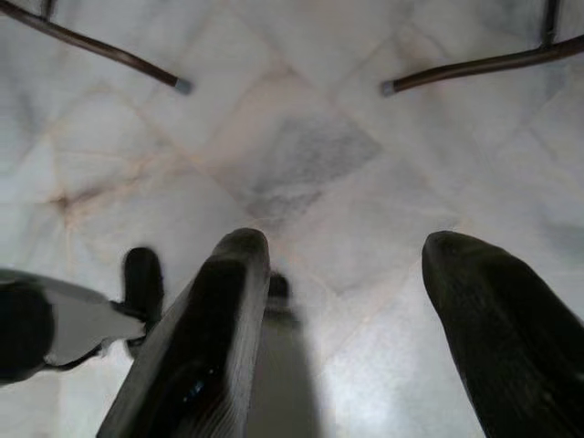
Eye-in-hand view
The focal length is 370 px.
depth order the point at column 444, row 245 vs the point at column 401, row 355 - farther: point at column 401, row 355
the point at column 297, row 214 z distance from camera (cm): 65.9
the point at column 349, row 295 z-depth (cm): 64.2
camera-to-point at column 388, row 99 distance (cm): 66.7
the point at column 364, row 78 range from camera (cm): 67.4
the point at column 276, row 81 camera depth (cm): 68.3
